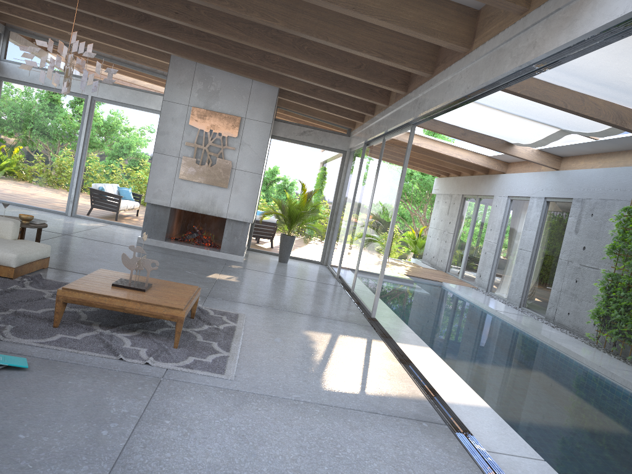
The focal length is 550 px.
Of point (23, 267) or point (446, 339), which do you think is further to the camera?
point (446, 339)

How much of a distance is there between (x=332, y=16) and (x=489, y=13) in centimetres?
196

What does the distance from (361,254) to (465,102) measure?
13.7ft

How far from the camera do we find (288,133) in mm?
12375

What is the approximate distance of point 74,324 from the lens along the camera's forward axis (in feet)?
15.2

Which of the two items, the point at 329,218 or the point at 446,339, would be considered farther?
the point at 329,218

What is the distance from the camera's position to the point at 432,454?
11.7ft

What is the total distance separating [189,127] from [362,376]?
6768 millimetres

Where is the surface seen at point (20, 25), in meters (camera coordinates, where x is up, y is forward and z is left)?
(4.33, 11.20, 6.04)

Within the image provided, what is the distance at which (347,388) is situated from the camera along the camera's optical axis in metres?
4.52

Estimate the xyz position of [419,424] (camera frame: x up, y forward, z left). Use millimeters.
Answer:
(-1387, 4041, -763)

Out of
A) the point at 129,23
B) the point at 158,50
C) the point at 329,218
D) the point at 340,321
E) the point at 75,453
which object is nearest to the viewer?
the point at 75,453

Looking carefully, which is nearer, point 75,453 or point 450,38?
point 75,453

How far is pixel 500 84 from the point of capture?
460cm

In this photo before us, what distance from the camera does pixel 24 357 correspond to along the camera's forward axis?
12.5ft

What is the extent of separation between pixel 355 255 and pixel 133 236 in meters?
4.51

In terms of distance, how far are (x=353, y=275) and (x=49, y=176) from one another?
725 cm

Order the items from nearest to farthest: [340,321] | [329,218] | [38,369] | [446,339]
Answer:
[38,369] < [340,321] < [446,339] < [329,218]

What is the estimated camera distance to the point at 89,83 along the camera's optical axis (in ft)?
15.4

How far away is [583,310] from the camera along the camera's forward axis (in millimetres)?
9735

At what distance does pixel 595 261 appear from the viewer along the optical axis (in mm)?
9660

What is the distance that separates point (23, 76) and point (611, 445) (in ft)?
40.9

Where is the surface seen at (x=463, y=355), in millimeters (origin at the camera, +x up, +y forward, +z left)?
(-1473, 6821, -1834)
